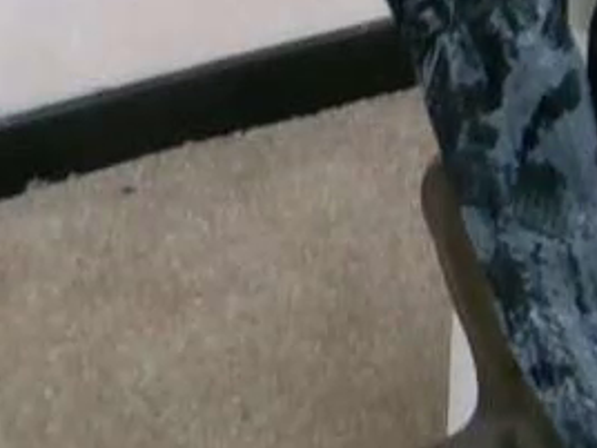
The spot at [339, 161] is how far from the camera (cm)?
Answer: Looks like 57.7 cm.
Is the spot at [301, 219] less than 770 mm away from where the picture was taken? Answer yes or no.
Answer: Yes
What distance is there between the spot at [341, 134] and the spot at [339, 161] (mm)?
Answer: That's roughly 26 mm.
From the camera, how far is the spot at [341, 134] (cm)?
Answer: Its depth is about 59.6 cm.
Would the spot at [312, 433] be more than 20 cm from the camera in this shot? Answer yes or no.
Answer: Yes
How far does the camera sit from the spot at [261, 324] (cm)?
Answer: It's roughly 47.1 cm from the lens.
